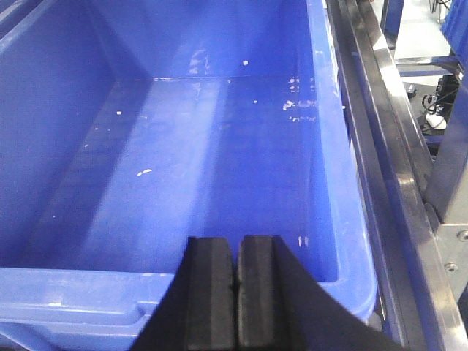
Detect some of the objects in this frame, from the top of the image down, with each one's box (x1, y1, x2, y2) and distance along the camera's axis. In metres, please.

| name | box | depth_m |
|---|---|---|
| blue plastic bin | [0, 0, 376, 351] | 0.542 |
| blue plastic bin | [441, 0, 468, 69] | 0.968 |

